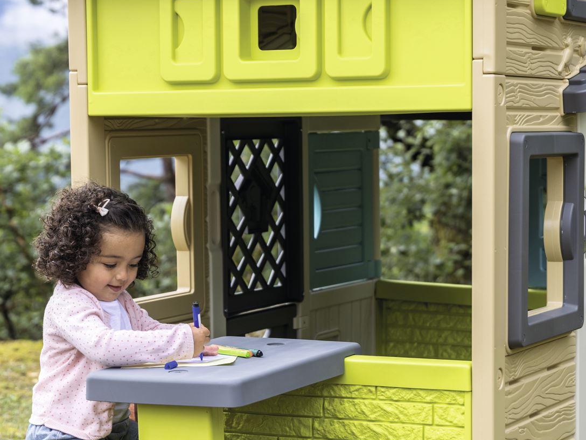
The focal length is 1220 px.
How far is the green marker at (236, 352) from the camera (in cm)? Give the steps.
Edge pixels: (217, 349), (255, 355)
Actual size across the view ~ 13.1 cm
Apparent size = sqrt((255 - 217)**2 + (355 - 349)**2) = 38 px
Distance from the camera = focal length * actual size / apparent size = 1220 * 13.1 / 38 = 420.6 cm
